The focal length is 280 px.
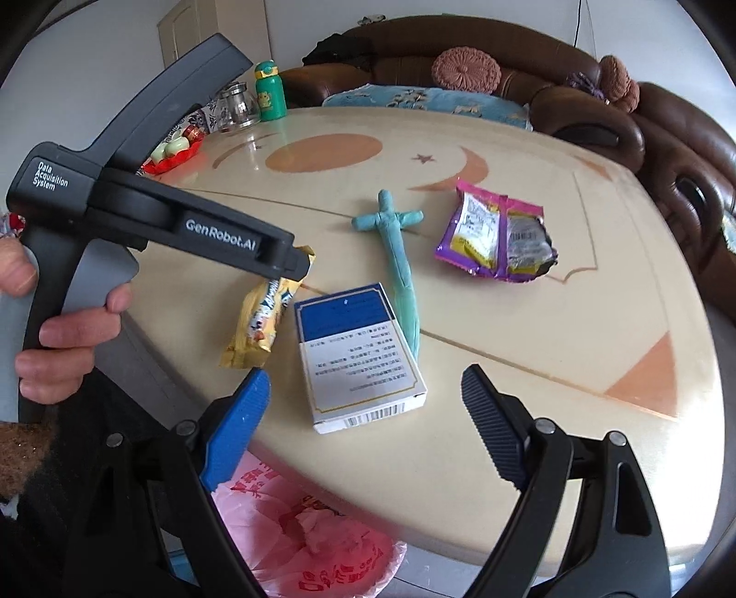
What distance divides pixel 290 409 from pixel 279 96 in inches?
33.98

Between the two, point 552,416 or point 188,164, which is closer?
point 552,416

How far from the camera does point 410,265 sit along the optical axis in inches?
9.13

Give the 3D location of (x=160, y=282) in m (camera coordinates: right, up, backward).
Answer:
(-0.227, 0.015, -0.249)

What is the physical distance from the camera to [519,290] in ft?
0.673

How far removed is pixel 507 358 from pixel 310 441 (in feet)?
0.439

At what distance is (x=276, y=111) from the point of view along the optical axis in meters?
0.687

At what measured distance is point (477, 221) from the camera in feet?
0.795

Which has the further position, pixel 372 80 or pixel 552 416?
pixel 372 80

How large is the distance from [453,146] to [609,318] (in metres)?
0.374

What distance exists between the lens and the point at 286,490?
0.396m

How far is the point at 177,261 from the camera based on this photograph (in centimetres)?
26.8

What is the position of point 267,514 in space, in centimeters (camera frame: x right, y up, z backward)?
(-17.1, -36.8, -34.7)

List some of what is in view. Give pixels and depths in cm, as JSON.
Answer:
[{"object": "purple snack bag", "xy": [497, 239], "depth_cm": 24.1}, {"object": "gold snack bar wrapper", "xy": [262, 318], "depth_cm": 16.5}, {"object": "pink-lined trash bin", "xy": [304, 529], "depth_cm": 38.1}, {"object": "teal clay sword", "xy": [400, 258], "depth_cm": 21.9}]

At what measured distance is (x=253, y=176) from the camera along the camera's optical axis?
0.396m

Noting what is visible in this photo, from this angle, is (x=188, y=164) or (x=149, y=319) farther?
(x=188, y=164)

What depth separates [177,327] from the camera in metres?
0.206

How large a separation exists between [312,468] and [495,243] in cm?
23.0
